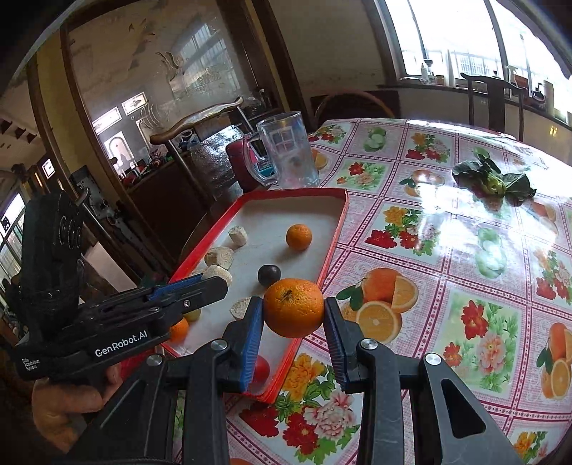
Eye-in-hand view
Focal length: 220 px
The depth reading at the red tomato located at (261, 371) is 165 millimetres.
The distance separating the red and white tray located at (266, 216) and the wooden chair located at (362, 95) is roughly 1603 millimetres.
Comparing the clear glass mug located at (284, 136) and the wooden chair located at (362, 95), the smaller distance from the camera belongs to the clear glass mug.
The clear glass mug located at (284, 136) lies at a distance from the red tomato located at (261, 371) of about 332 millimetres.
